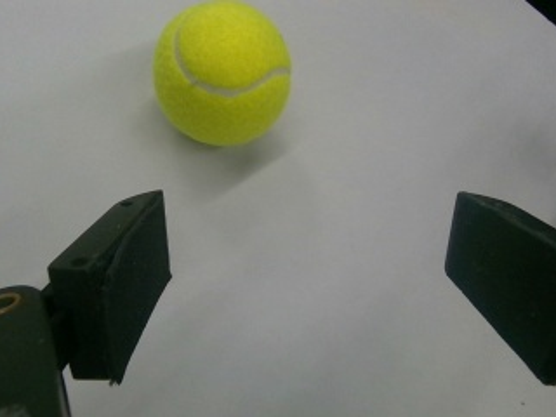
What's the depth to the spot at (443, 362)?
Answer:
19.3 centimetres
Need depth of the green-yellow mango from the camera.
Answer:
not in frame
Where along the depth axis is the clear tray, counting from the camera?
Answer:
not in frame
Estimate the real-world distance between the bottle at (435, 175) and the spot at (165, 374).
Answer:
not found
